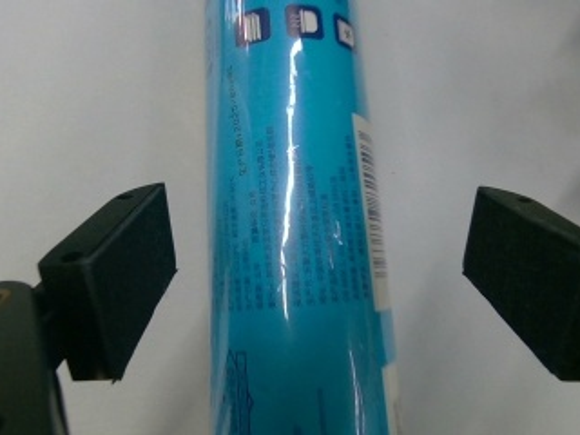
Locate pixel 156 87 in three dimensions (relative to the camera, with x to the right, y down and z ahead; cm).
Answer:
(-6.0, -5.8, 17.5)

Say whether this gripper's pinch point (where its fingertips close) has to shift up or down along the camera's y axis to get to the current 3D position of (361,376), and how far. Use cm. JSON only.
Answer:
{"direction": "down", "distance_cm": 3.5}

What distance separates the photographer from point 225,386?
108 mm

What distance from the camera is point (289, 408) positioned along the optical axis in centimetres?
9.9

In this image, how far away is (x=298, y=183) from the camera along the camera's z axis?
111 millimetres

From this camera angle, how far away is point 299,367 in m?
0.101

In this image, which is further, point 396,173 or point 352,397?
point 396,173

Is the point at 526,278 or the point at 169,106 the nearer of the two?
the point at 526,278

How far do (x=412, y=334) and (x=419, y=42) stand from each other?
0.135 metres

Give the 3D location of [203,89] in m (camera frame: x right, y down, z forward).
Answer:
(-0.039, -0.057, 0.175)

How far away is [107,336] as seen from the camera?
0.073 m

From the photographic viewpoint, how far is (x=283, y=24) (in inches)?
4.71

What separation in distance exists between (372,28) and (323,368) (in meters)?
0.159

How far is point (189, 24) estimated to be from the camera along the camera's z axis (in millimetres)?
183

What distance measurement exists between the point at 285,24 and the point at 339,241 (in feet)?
0.225

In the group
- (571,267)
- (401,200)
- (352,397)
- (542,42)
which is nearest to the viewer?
(571,267)

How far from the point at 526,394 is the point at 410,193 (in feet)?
0.304

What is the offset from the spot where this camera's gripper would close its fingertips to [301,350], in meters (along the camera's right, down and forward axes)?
(-0.008, 0.028, -0.011)

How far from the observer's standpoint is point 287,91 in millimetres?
116

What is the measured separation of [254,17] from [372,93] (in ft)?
0.246

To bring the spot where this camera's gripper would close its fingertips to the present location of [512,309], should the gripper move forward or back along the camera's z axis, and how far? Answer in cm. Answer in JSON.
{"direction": "back", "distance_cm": 2.5}

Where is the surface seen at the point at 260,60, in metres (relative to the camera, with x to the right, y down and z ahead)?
(-0.009, -0.048, 0.119)

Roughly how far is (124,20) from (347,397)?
0.608ft

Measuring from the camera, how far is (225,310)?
11.2 cm

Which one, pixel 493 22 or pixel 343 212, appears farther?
pixel 493 22

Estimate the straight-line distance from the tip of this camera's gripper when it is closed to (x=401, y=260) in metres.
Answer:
0.062

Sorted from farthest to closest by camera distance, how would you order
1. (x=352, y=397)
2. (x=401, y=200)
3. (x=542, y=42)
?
(x=542, y=42) > (x=401, y=200) > (x=352, y=397)
